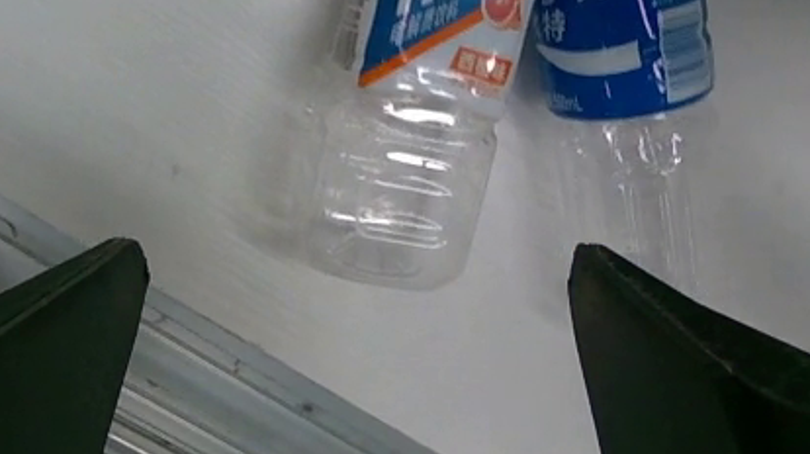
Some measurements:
[request] After a quarter turn counterclockwise, is the blue-label bottle seen at (621, 28) above or below the white-label bottle seen at (425, 67)?
[reply] above
[request] Two claims: the blue-label bottle seen at (621, 28) is to the left of the white-label bottle seen at (425, 67), or the blue-label bottle seen at (621, 28) is to the right of the white-label bottle seen at (425, 67), from the camera's view. Which direction appears in the true claim: right or left?
[reply] right
